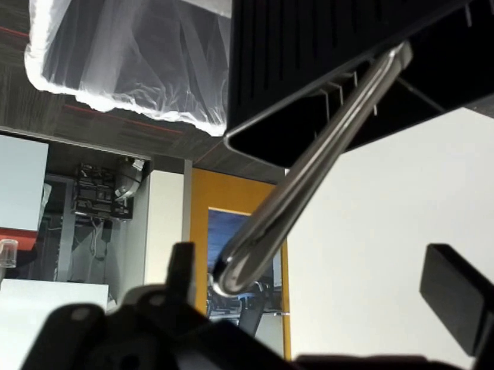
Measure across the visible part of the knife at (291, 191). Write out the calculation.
Real size ≈ 11.1 cm
Edge pixels: (220, 294), (391, 48)
Size in pixels = √((391 - 220)² + (294 - 48)²) = 300 px
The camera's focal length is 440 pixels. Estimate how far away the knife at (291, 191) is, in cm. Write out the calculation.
Depth = focal length · real size / size in pixels = 440 · 11.1 / 300 = 16.3 cm
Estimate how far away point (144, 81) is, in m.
0.730
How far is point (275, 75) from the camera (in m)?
0.204
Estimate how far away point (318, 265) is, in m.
0.932
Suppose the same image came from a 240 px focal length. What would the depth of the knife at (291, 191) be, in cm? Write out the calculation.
Depth = focal length · real size / size in pixels = 240 · 11.1 / 300 = 8.9 cm
